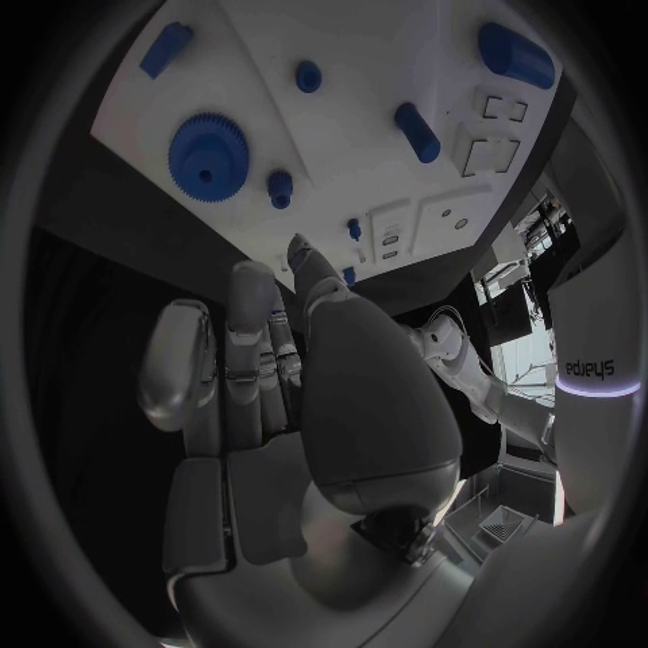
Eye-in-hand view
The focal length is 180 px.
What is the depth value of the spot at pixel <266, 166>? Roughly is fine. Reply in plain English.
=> 12 cm from the camera.
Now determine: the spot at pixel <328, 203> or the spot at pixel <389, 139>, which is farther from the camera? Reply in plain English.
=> My answer is the spot at pixel <328, 203>.
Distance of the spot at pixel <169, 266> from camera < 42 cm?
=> yep
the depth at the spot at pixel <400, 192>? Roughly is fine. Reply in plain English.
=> About 17 cm.
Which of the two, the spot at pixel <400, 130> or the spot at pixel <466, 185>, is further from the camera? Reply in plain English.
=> That would be the spot at pixel <466, 185>.
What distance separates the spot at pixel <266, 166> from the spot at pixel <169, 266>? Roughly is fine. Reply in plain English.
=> 18 cm
